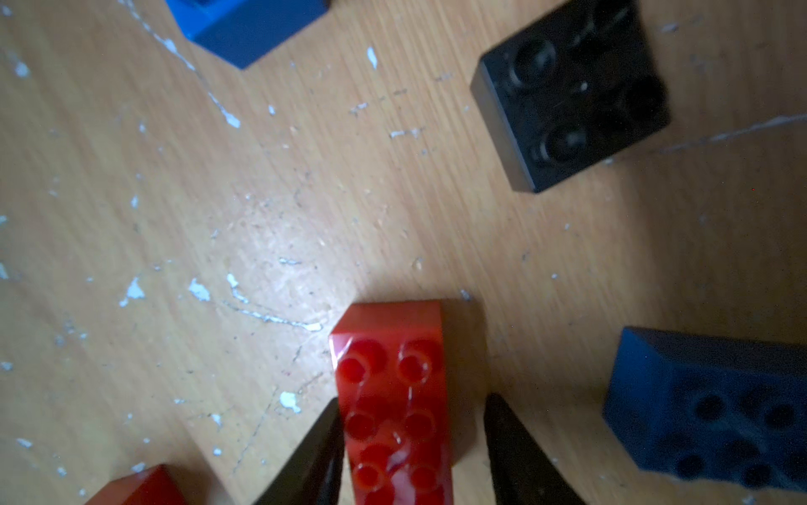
Is the blue oblong brick at (707, 407) less than 20 cm away from the gripper tips or not?
[1] No [2] Yes
Answer: [2]
In this picture, the black square brick at (568, 95) is left of the gripper or right?
[1] left [2] right
Answer: [2]
From the wrist camera view, how far is the oblong red brick at (394, 375) from the fingertips?
[1] 3 cm [2] 6 cm [3] 22 cm [4] 11 cm
Answer: [1]
